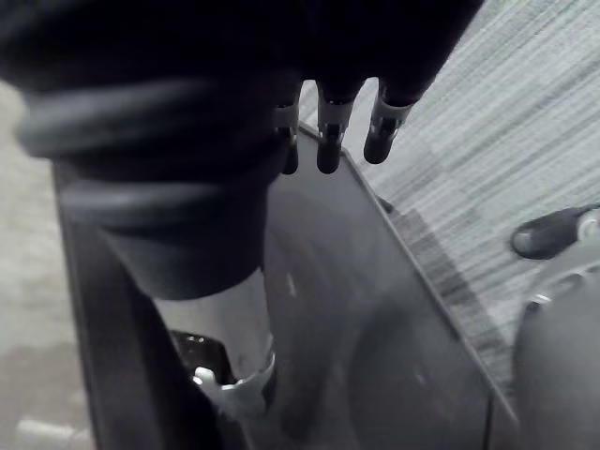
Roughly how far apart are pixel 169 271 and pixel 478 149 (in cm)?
66.5

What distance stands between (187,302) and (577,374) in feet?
0.65

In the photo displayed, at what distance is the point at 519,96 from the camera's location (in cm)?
52.5

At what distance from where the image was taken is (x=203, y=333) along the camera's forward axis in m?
0.07

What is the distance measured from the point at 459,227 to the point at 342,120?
0.54m

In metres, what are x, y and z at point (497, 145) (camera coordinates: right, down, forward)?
(0.395, -0.171, 0.544)

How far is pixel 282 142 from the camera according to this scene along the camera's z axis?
66mm

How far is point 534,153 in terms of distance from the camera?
20.00 inches

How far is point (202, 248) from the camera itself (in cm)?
5.9

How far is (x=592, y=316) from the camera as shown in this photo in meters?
0.15

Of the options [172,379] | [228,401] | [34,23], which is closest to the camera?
[34,23]

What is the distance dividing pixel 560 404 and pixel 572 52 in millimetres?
631

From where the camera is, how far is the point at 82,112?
0.04 m

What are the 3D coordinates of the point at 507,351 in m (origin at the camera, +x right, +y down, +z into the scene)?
(0.396, 0.214, 0.517)

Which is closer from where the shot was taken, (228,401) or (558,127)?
(228,401)

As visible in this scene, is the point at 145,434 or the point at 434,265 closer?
the point at 145,434

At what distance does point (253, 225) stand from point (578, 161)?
64.7 centimetres

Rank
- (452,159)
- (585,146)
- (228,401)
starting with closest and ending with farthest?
(228,401) → (585,146) → (452,159)

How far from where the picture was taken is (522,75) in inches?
20.60

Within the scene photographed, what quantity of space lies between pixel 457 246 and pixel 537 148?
21.8cm

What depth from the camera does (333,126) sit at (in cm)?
15.0

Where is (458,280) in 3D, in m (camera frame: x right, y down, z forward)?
(0.338, 0.093, 0.573)
